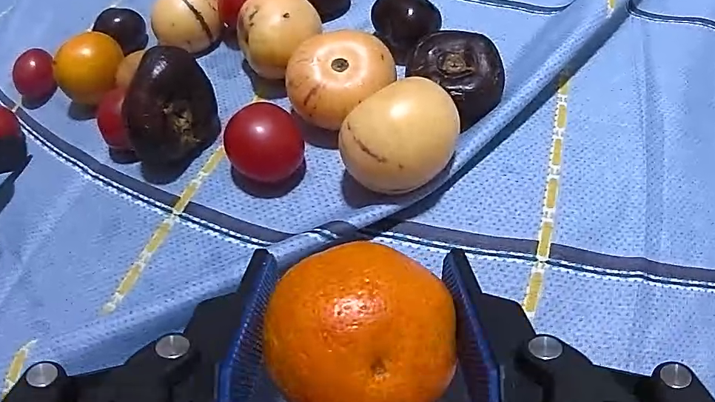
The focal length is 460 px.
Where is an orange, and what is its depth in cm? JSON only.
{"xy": [360, 327], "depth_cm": 8.7}
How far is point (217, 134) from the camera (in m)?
0.19
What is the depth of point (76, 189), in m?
0.18
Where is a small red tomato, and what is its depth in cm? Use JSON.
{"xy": [261, 137], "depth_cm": 16.2}
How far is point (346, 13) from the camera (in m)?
0.24
